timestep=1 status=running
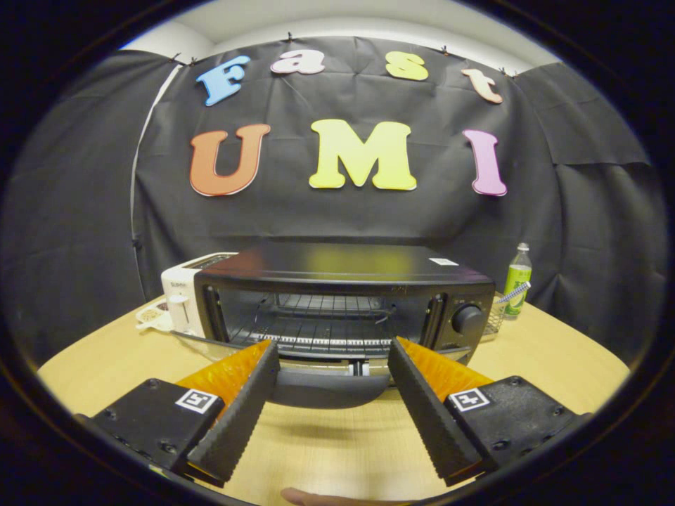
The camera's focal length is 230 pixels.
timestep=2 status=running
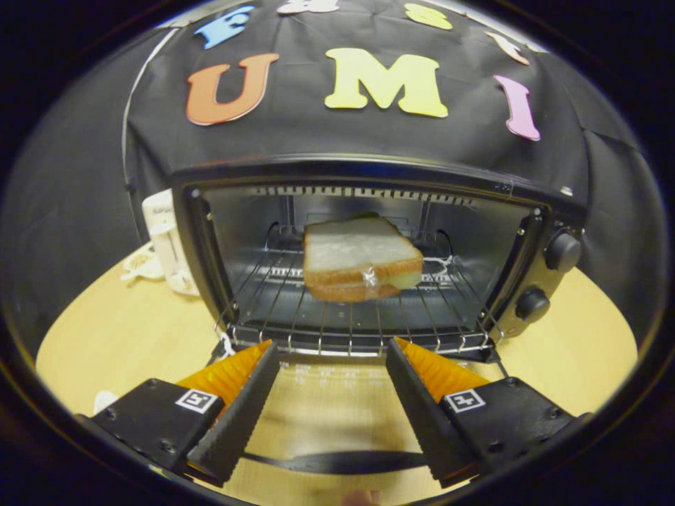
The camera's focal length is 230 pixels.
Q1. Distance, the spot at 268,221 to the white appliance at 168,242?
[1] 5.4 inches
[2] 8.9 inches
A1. 1

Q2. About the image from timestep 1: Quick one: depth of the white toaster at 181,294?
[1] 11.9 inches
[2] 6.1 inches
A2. 1

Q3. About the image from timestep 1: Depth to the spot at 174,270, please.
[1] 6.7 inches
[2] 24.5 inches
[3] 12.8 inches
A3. 3

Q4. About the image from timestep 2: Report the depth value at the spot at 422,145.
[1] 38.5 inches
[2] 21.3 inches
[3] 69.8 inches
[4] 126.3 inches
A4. 2

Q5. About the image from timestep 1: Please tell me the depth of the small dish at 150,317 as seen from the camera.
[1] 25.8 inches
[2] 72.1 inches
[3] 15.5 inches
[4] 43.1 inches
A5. 3

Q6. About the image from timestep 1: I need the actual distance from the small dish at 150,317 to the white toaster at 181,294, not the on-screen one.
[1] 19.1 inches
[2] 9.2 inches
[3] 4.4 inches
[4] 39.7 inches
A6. 2

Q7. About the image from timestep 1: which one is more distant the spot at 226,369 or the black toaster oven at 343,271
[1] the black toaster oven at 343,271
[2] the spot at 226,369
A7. 1

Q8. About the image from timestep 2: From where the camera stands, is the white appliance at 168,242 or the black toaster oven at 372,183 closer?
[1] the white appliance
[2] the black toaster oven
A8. 2

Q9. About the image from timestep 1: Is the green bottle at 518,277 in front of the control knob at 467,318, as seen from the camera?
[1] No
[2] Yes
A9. 1

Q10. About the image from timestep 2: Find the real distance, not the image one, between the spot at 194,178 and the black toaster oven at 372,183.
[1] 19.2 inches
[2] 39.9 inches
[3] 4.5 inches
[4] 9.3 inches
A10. 3

